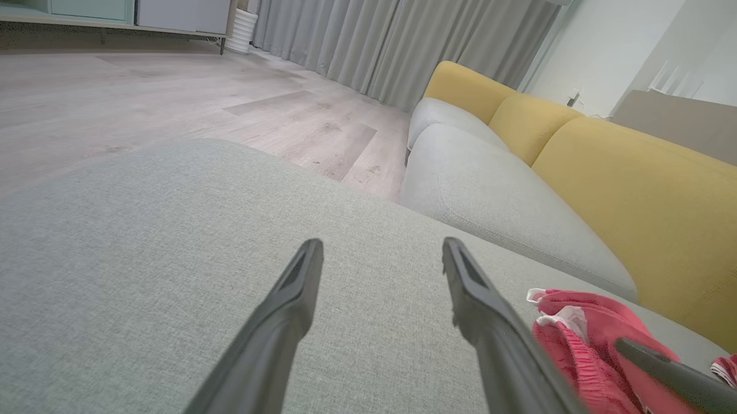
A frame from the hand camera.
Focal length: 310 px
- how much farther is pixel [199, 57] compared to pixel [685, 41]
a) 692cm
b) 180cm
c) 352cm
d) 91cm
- d)
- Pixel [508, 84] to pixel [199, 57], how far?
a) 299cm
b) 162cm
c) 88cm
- a)
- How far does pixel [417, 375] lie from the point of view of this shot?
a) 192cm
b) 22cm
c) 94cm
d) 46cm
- b)
